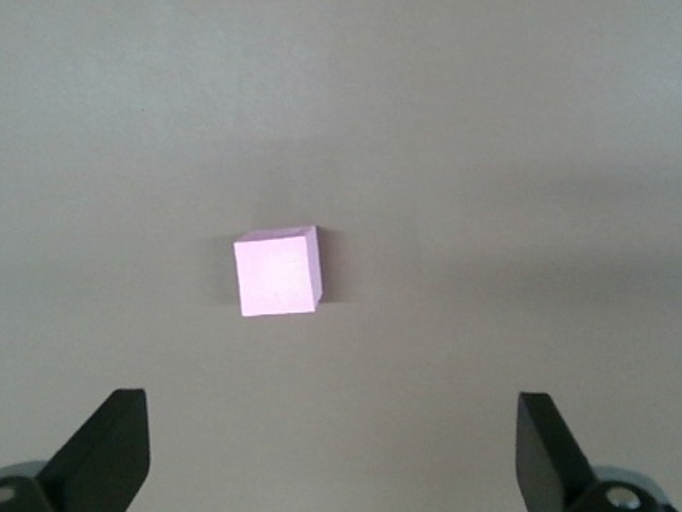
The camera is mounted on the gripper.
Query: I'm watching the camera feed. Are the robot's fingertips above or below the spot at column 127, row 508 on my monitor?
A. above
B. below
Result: A. above
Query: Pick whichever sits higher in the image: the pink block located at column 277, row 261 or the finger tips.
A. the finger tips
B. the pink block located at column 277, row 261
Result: B. the pink block located at column 277, row 261
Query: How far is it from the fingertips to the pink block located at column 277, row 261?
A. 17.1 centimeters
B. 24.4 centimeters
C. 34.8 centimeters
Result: C. 34.8 centimeters
